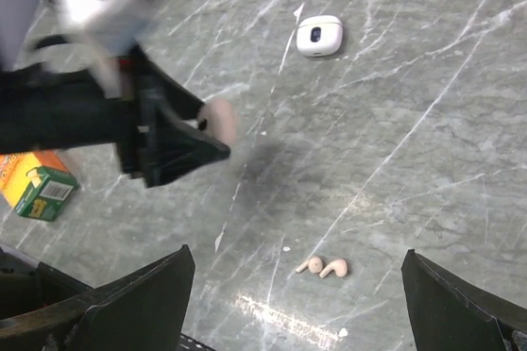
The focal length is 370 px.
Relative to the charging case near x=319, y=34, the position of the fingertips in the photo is lower.
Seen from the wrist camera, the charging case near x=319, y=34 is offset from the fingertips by 1.4 cm right.
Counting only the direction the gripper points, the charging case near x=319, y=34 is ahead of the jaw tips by 34.4 cm.
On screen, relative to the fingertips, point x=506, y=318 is lower.
